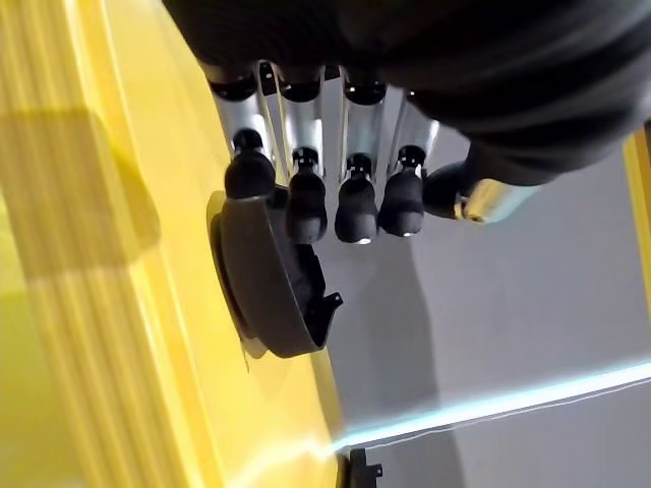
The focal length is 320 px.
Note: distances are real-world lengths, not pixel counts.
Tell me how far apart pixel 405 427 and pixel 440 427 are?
0.092 metres

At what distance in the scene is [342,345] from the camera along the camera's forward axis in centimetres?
81.2

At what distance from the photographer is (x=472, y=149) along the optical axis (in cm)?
8.9

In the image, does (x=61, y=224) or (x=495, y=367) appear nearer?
(x=61, y=224)

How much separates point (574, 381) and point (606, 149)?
3.290ft

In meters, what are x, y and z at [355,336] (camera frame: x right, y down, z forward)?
(0.057, 0.189, 0.811)

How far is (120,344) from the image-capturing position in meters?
0.130

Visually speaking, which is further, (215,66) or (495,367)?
(495,367)

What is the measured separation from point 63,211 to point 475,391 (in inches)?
35.93

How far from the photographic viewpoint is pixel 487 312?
813 mm

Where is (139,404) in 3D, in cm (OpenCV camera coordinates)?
(-8.0, 5.9, 13.2)

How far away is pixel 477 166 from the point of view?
0.302 ft

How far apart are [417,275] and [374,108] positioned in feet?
2.400

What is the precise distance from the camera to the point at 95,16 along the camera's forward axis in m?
0.117

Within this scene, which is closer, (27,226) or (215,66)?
(215,66)

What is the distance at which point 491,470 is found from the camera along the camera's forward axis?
2.715 ft

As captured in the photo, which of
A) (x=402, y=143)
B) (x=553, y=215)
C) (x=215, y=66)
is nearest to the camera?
(x=215, y=66)

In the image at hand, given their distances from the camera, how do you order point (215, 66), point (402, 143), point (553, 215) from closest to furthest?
1. point (215, 66)
2. point (402, 143)
3. point (553, 215)

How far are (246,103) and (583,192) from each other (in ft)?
3.159

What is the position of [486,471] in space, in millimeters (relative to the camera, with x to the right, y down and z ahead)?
(399, 544, 828)

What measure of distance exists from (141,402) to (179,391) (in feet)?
0.048

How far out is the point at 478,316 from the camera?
81.3 centimetres

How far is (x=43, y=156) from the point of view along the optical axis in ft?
0.402
